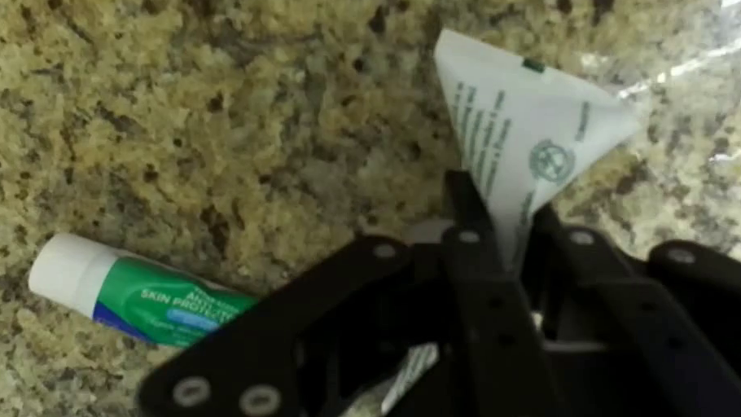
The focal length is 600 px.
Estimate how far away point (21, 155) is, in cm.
21.9
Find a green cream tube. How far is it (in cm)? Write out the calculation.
Pixel: (144, 298)
Edges: (125, 332), (152, 260)
Apparent size = √((152 - 125)² + (332 - 260)²) = 77 px
True size ≈ 2.5 cm
Depth = focal length · true size / apparent size = 600 · 2.5 / 77 = 19.5 cm
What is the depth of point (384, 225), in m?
0.204
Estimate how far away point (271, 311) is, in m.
0.100
